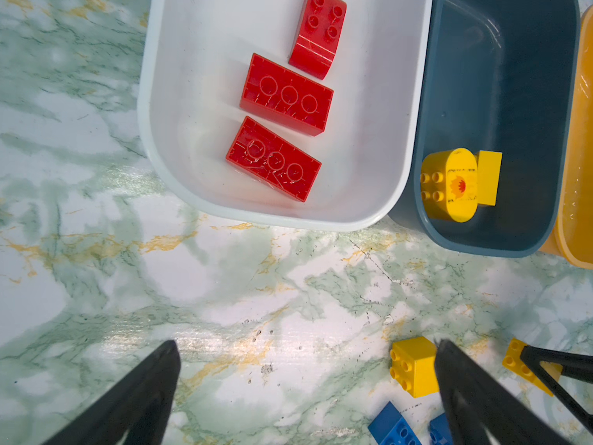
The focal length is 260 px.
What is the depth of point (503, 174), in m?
0.277
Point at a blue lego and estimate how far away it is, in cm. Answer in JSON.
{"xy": [389, 429], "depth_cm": 24.2}
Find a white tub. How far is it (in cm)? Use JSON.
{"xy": [210, 24], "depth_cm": 19.3}
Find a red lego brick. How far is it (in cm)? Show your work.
Location: (259, 152)
Edges: (235, 137), (313, 182)
Apparent span = √((313 - 235)² + (182 - 137)²) = 90 px
Physical span ≈ 6.4 cm
Distance = focal length × physical span / apparent span = 260 × 6.4 / 90 = 18.5 cm
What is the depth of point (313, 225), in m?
0.157
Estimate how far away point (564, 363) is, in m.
0.246
